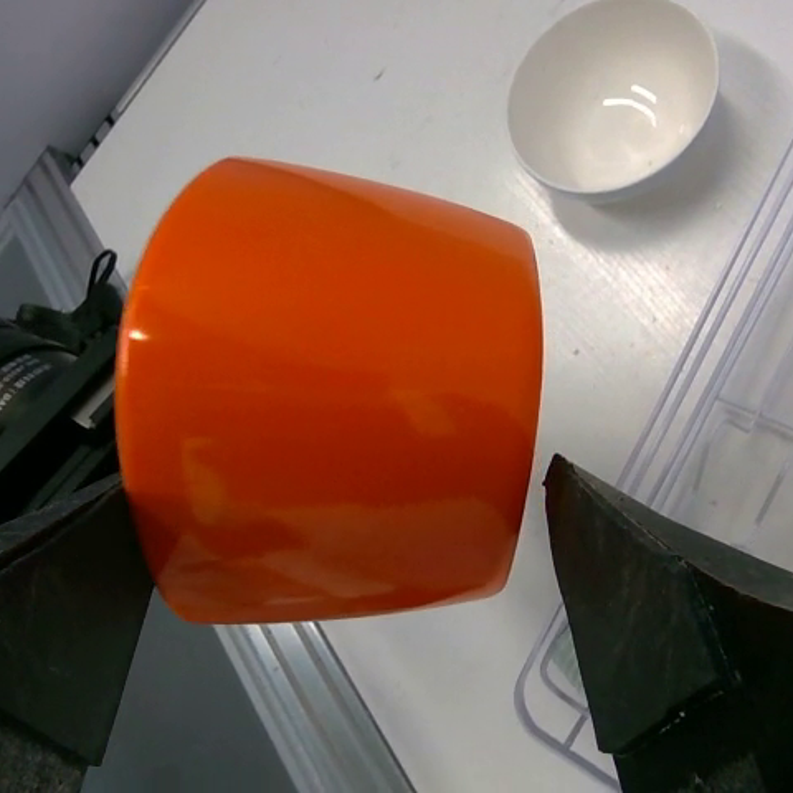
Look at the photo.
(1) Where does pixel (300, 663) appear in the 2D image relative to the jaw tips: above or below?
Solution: below
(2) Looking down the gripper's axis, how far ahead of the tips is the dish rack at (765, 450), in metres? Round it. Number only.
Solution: 0.13
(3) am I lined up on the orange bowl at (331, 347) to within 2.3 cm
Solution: no
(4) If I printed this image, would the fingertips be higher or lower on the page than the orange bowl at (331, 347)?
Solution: lower
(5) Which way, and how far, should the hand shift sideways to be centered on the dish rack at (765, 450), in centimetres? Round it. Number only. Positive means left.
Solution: -23
